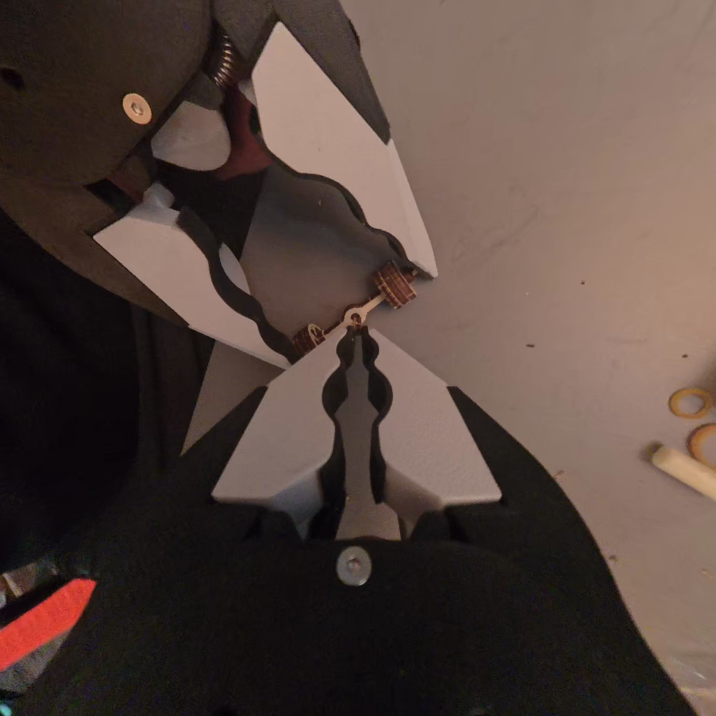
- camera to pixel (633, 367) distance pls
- 130mm.
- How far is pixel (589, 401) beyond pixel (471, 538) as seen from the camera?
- 79mm.
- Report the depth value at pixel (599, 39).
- 122mm.
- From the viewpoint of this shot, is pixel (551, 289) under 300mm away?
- Yes.
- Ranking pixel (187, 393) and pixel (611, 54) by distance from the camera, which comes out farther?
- Pixel (187, 393).
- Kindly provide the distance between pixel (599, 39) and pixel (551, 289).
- 100mm.
